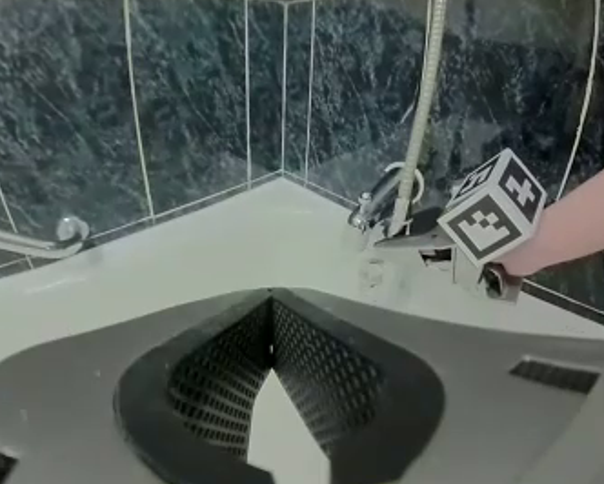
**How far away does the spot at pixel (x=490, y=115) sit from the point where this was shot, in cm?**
32.7 centimetres

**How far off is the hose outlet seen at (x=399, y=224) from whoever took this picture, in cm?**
36.7 centimetres

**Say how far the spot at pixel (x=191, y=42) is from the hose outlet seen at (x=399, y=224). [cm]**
43.5 centimetres

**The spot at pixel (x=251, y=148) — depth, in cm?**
57.4 centimetres

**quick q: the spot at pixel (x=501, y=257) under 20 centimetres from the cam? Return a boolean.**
false

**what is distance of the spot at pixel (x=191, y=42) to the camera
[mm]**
350 millimetres

